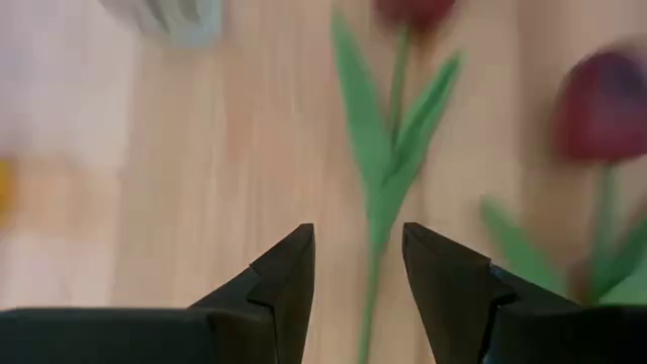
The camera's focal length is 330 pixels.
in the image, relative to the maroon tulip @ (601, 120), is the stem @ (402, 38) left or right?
Left
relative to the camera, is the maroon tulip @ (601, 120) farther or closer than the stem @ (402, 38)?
Closer
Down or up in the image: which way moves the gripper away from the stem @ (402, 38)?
Down
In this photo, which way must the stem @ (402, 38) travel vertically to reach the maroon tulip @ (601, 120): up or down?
Down
